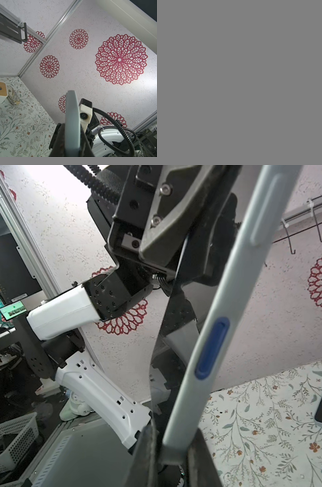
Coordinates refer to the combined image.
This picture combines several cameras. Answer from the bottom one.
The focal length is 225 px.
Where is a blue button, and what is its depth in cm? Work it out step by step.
Pixel: (212, 347)
Edge pixels: (199, 379), (224, 316)
Apparent size = √((224 - 199)² + (379 - 316)²) = 68 px
Physical size ≈ 2.2 cm
Depth = focal length × physical size / apparent size = 225 × 2.2 / 68 = 7.3 cm
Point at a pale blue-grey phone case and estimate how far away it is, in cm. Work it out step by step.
Pixel: (234, 269)
Edge pixels: (220, 280), (251, 293)
Apparent size = √((251 - 220)² + (293 - 280)²) = 34 px
Physical size ≈ 1.0 cm
Depth = focal length × physical size / apparent size = 225 × 1.0 / 34 = 6.6 cm
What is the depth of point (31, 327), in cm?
39.0
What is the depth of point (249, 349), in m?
0.709
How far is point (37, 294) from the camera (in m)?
0.863
